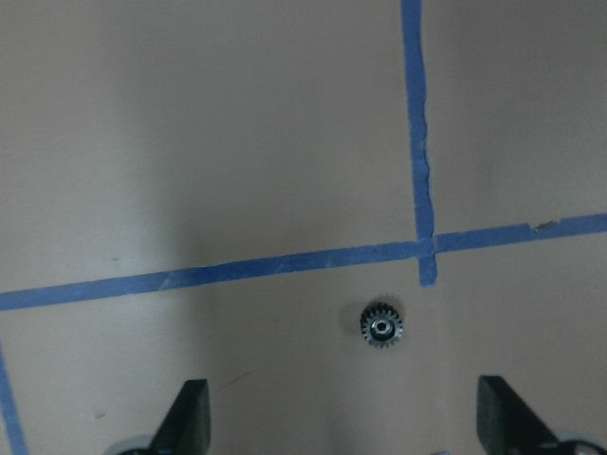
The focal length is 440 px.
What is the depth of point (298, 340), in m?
0.242
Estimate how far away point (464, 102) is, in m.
0.219
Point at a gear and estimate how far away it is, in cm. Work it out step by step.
Pixel: (380, 319)
Opposite edges: (371, 304), (391, 344)
Span in the image = sqrt((391 - 371)**2 + (344 - 304)**2) = 45 px
True span ~ 2.5 cm
Depth = focal length * true span / span in the image = 440 * 2.5 / 45 = 24.4 cm
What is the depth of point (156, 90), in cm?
21.7
